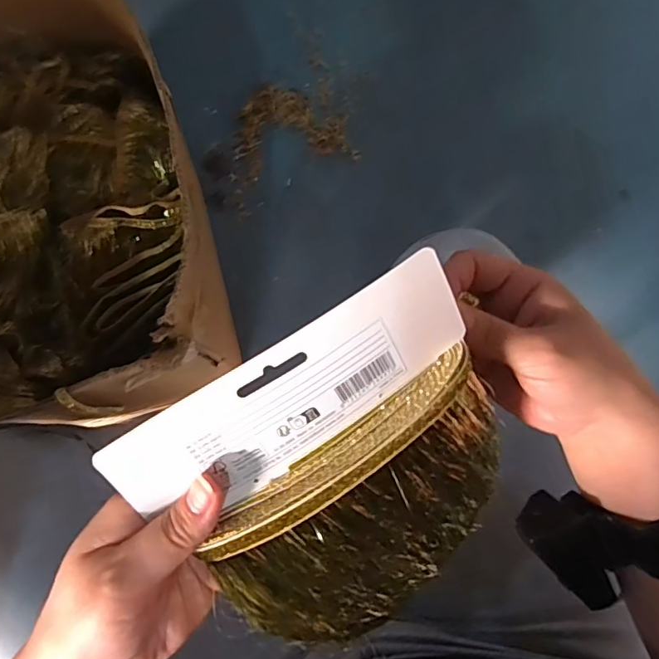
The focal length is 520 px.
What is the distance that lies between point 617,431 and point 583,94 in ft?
4.222

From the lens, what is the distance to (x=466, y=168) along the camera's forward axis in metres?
1.035

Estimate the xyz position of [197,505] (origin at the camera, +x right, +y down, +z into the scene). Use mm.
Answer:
(-56, 74, 219)

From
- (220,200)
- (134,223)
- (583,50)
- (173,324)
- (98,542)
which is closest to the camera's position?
(98,542)

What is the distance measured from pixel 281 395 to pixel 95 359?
546 mm

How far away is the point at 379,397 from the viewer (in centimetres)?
23.7

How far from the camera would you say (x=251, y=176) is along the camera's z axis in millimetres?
1020

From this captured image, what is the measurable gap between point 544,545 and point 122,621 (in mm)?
229

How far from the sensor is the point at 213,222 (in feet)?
3.258

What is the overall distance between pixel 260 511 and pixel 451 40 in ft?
4.155

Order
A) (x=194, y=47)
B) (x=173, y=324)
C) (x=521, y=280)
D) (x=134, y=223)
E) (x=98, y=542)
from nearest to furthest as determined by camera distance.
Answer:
(x=98, y=542) → (x=521, y=280) → (x=173, y=324) → (x=134, y=223) → (x=194, y=47)

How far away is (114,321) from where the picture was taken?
667 mm

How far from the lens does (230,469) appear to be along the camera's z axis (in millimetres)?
229

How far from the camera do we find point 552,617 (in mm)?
406

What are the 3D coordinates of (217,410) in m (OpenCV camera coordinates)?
(-0.047, 0.033, 0.215)

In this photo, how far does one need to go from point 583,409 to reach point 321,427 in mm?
134

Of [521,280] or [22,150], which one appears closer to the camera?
[521,280]

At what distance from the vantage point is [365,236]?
1076 mm

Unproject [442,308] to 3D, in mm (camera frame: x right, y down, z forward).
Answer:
(48, -9, 229)

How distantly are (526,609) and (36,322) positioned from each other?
632mm

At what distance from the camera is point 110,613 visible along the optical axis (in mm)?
205

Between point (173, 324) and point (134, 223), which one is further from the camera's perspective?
point (134, 223)

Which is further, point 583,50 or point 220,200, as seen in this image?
point 583,50
